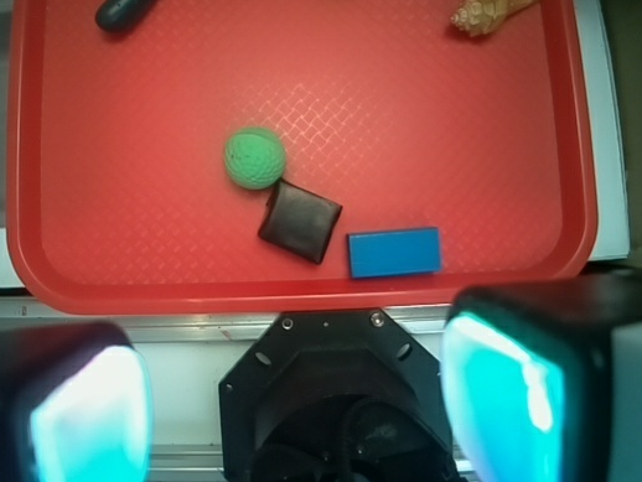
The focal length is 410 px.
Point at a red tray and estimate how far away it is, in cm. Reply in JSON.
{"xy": [295, 286], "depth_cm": 27.3}
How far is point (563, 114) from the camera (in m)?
0.285
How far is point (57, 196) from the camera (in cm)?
28.1
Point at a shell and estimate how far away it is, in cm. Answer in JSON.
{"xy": [491, 11], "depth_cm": 27.1}
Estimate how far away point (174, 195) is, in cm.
28.3
